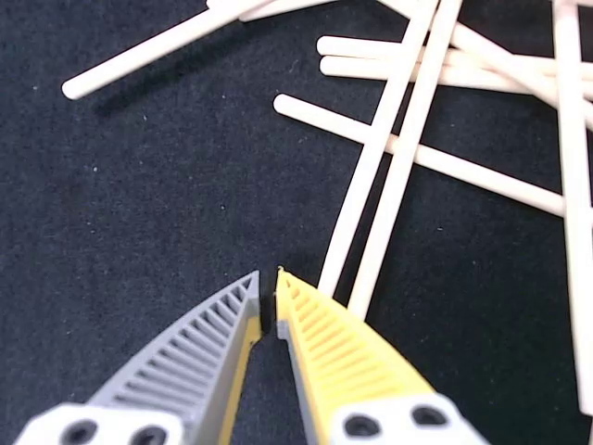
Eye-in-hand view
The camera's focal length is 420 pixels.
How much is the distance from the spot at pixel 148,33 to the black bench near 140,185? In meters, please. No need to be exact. I'd say 0.05 m.
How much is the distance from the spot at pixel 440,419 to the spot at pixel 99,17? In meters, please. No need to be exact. I'd say 0.16 m.
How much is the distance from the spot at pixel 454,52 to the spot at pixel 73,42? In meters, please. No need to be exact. I'd say 0.13 m.
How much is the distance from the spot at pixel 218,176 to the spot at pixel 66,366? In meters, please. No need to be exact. I'd say 0.08 m.
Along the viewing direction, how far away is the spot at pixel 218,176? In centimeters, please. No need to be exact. Close to 14 cm.
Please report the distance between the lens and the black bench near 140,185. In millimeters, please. 143 mm.
